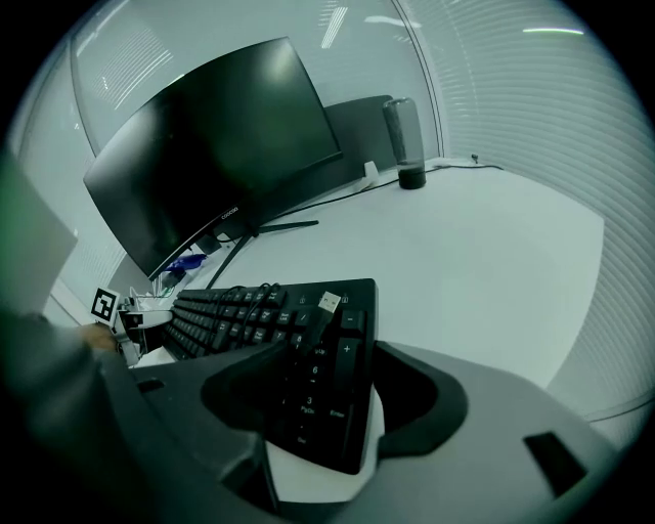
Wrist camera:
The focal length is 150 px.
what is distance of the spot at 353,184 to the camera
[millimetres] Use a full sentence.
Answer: From the lens, the spot at 353,184 is about 470 millimetres away.
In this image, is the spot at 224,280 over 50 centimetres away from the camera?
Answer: No
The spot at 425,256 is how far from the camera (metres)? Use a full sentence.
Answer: The spot at 425,256 has a depth from the camera of 0.186 metres.
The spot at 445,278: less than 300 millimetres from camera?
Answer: Yes
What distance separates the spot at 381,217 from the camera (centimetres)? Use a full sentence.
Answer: The distance between the lens and the spot at 381,217 is 28.5 centimetres.
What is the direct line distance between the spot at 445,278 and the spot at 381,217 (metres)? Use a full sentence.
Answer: Between the spot at 445,278 and the spot at 381,217, the distance is 0.173 metres.
